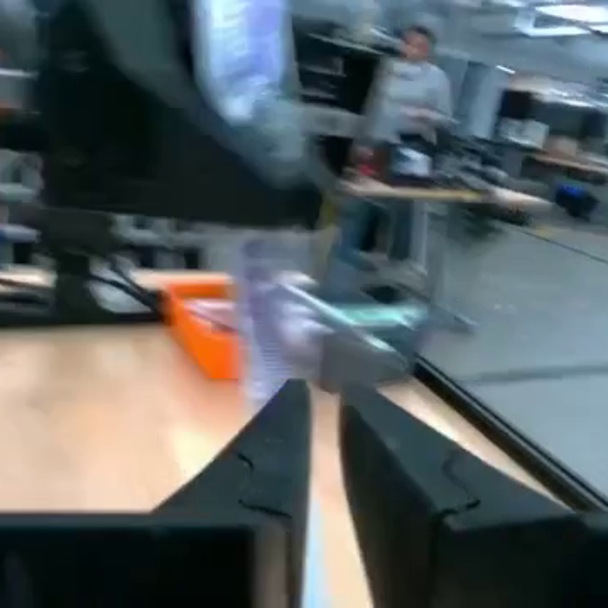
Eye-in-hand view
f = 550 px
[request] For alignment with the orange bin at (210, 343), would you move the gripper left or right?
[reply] left
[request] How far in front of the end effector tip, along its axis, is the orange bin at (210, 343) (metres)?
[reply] 0.401m
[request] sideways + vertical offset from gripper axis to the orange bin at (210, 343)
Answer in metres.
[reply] 0.069m left, 0.170m down
